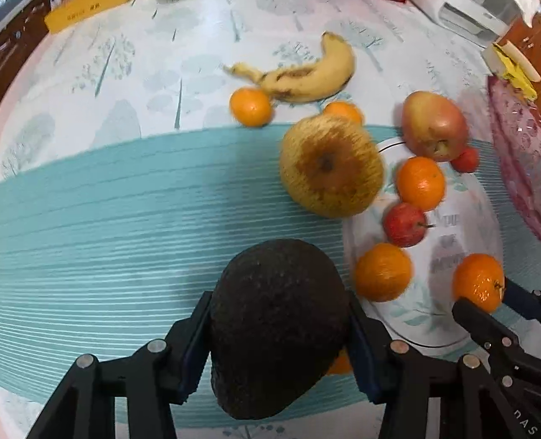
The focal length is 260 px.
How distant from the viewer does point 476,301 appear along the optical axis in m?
0.12

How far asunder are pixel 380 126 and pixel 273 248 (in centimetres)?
19.6

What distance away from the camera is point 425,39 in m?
0.31

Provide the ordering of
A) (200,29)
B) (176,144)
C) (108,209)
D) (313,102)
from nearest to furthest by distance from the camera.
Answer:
(108,209), (176,144), (313,102), (200,29)

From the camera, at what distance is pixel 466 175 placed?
219 mm

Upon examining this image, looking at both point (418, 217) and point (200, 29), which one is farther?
point (200, 29)

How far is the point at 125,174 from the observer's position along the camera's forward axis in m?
0.18

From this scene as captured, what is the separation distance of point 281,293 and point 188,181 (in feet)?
0.45

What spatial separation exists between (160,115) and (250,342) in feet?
0.67

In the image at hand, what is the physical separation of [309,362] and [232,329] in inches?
1.13

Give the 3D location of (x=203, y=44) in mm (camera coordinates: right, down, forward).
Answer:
(-76, -200, 237)

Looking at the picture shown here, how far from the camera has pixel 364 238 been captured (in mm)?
185

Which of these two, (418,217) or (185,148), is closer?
(418,217)

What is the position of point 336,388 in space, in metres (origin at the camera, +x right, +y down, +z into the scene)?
(0.047, 0.120, 0.150)

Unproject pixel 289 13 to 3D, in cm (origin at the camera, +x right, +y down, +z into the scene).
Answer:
(2.5, -29.2, 27.5)

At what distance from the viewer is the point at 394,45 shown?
0.28m

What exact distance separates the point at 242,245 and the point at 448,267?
0.586ft

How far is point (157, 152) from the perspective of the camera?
7.52 inches

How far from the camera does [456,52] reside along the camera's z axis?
31.8cm

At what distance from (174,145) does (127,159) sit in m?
0.04

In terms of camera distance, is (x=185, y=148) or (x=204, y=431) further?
(x=185, y=148)

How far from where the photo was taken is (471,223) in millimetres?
202

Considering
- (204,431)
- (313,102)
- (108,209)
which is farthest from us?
(313,102)
